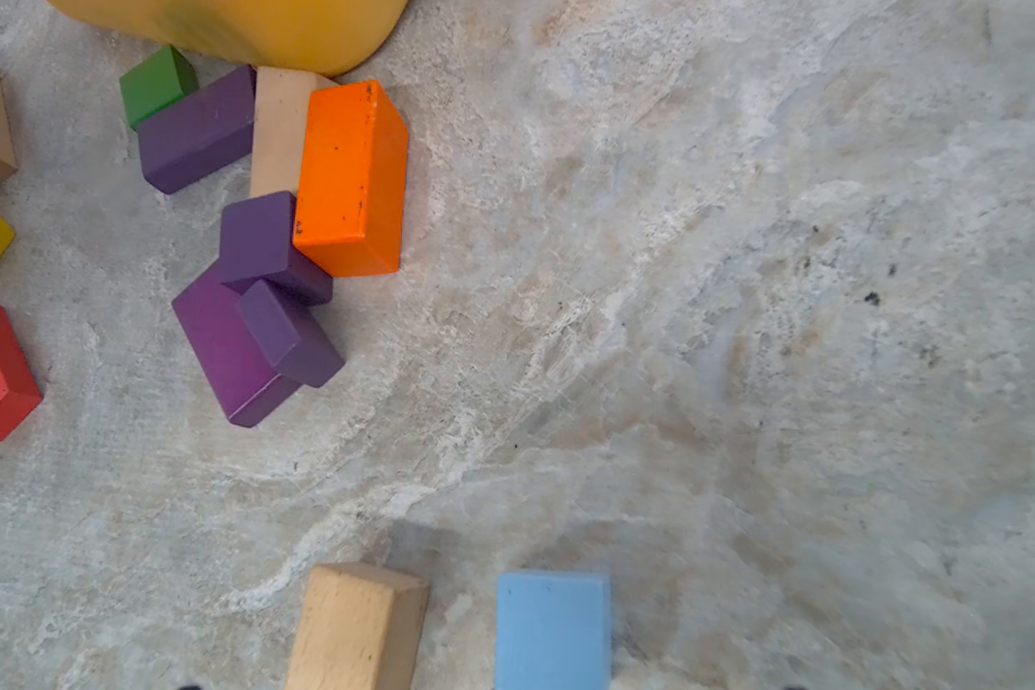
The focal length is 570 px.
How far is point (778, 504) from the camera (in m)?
0.19
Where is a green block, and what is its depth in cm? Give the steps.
Location: (158, 85)
Opposite edges: (124, 104), (189, 62)
Apparent size = √((189 - 124)² + (104 - 62)²) = 77 px
Actual size ≈ 4.0 cm
Distance from the camera = focal length · actual size / apparent size = 570 · 4.0 / 77 = 29.6 cm
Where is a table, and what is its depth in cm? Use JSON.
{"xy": [873, 237], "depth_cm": 20.3}
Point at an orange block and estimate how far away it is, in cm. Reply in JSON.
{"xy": [351, 180], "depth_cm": 22.4}
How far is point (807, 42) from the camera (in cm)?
22.3
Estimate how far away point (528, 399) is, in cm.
22.3
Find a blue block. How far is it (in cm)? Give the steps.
Location: (551, 641)
Opposite edges: (496, 638), (612, 641)
Apparent size = √((612 - 496)² + (641 - 638)²) = 116 px
Actual size ≈ 3.6 cm
Distance from the camera = focal length · actual size / apparent size = 570 · 3.6 / 116 = 17.7 cm
